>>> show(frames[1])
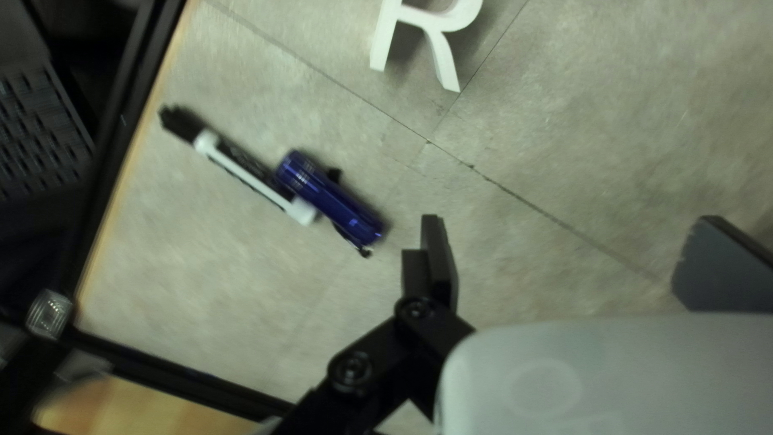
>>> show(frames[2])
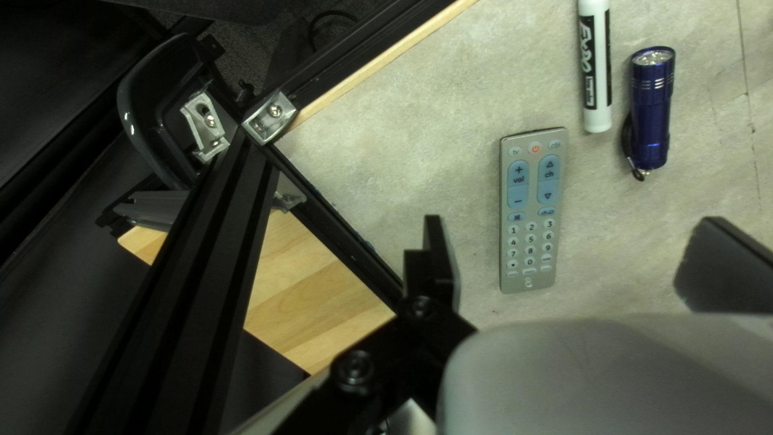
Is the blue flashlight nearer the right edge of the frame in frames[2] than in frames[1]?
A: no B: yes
B
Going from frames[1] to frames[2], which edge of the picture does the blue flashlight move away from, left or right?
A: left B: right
A
